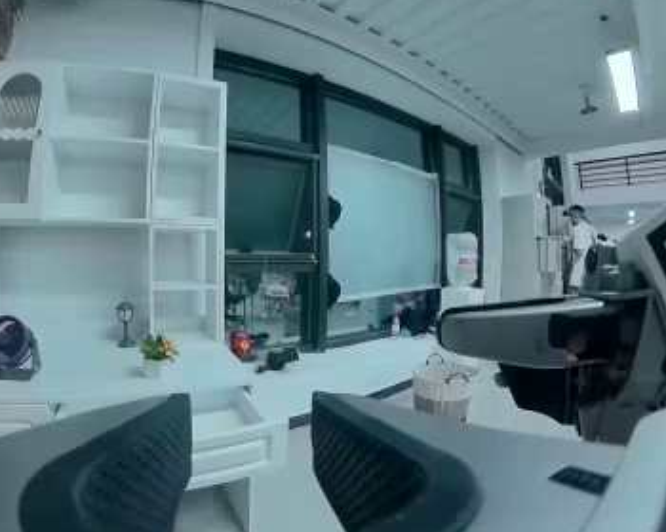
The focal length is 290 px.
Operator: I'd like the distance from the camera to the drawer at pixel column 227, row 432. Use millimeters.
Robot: 587mm.
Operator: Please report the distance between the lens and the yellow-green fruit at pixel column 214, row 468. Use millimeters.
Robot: I can't answer that: there isn't a yellow-green fruit in the photo.
